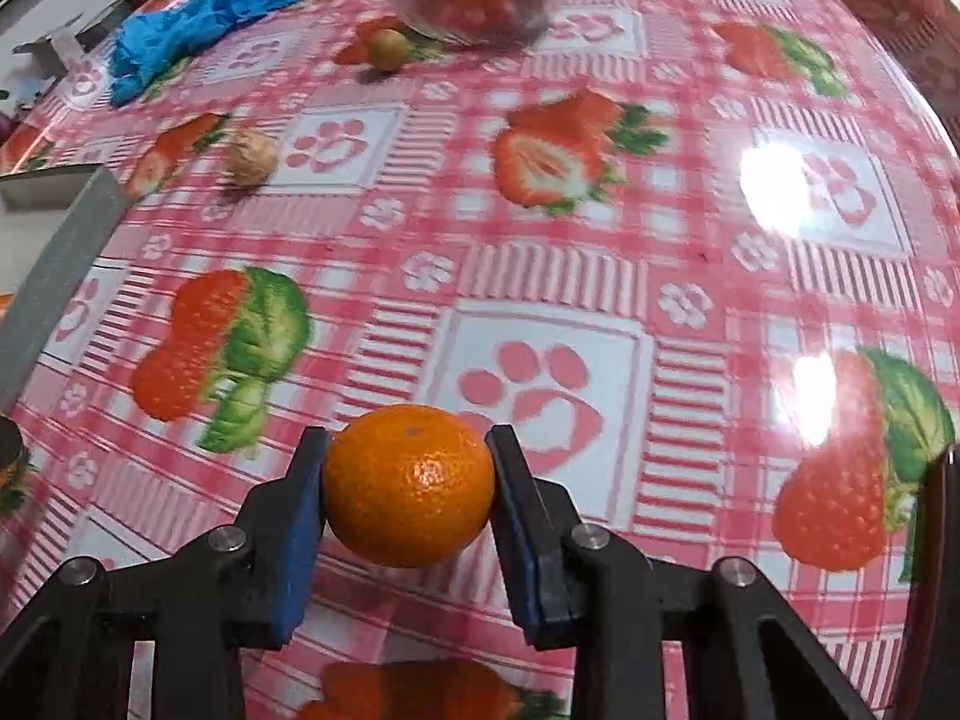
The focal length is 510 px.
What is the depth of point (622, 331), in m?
0.159
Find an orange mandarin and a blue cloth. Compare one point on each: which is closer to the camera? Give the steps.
Orange mandarin: pixel (409, 484), depth ≈ 9.5 cm
Blue cloth: pixel (187, 22), depth ≈ 39.3 cm
Comparison: 9.5 < 39.3
Closer to the camera: orange mandarin
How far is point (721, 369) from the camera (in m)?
0.142
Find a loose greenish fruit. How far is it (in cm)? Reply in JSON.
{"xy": [388, 47], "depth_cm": 26.9}
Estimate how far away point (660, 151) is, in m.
0.197
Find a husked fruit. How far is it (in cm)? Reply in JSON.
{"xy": [252, 154], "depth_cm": 23.7}
